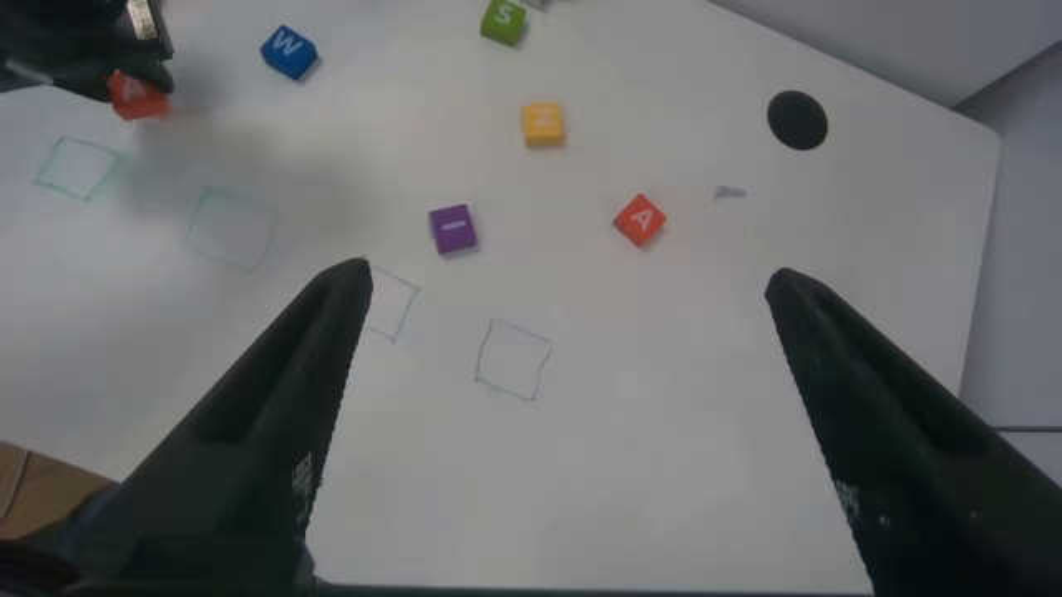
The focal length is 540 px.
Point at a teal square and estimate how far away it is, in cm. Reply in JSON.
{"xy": [78, 166], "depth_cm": 38.8}
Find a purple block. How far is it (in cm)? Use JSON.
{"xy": [452, 218], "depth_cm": 40.4}
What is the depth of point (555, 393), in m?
0.404
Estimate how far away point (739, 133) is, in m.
0.474
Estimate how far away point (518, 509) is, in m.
0.384
